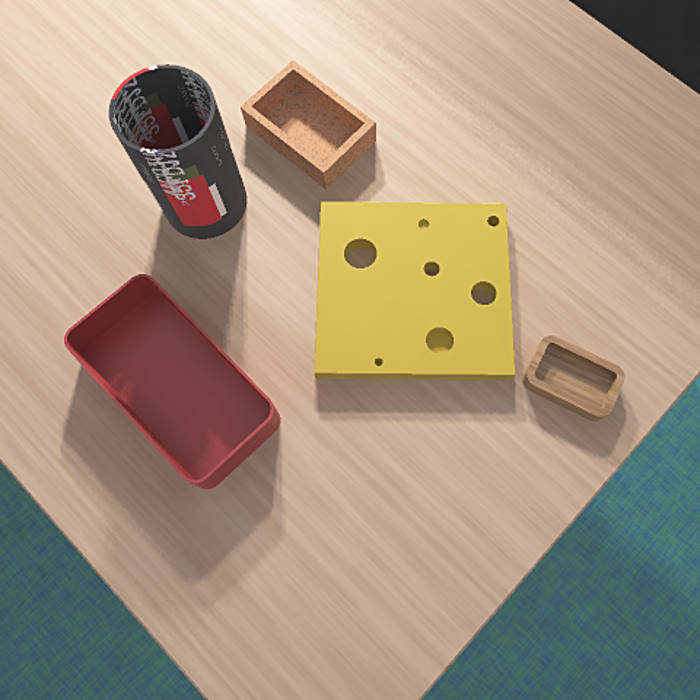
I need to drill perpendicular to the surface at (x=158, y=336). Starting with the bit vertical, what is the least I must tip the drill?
roughly 0 deg
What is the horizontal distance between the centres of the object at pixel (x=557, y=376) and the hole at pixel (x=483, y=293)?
roughly 10.1cm
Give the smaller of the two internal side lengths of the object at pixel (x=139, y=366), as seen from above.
roughly 8.1cm
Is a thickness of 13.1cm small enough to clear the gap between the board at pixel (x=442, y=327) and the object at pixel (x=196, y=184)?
no
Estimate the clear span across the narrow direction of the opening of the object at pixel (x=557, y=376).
roughly 3.4cm
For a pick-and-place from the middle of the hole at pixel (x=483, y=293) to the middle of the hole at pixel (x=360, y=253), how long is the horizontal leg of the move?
roughly 11.1cm
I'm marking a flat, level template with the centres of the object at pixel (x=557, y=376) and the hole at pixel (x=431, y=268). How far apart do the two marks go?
roughly 14.9cm
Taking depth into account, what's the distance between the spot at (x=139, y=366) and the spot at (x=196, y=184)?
roughly 15.9cm
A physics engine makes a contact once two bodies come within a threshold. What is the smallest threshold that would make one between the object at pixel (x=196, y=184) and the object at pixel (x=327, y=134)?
roughly 4.3cm
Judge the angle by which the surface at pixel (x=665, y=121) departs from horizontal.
roughly 0 deg
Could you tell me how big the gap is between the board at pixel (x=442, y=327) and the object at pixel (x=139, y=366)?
roughly 4.1cm
